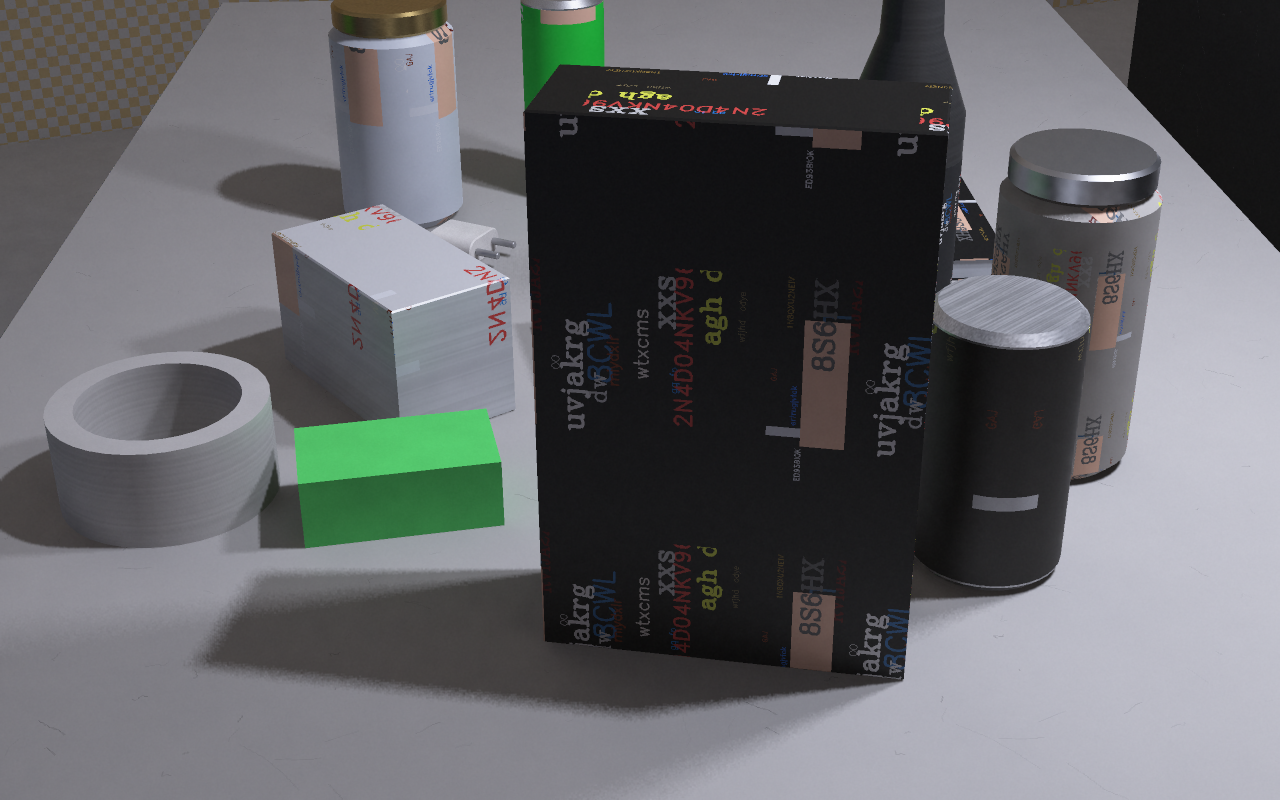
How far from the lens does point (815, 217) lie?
601 mm

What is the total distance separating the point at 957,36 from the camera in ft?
4.851

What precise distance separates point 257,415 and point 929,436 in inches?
11.85

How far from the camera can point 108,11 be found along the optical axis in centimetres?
362.4

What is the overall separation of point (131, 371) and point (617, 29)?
0.779 m

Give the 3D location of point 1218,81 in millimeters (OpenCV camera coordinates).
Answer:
(480, -264, 1433)

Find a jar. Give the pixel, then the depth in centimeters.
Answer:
(396,107), 105.6 centimeters

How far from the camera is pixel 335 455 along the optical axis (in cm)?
77.9

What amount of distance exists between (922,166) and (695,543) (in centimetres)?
17.7

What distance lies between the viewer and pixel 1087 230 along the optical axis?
756mm

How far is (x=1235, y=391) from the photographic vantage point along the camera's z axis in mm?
900

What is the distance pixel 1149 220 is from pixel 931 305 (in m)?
0.204

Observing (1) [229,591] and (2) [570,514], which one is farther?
(1) [229,591]

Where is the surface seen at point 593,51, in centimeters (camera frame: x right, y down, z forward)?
(-3.0, -22.2, 110.0)

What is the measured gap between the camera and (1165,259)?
105.3 centimetres

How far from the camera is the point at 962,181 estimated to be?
44.64 inches

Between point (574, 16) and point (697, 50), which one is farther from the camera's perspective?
point (697, 50)

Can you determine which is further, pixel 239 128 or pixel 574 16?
pixel 239 128
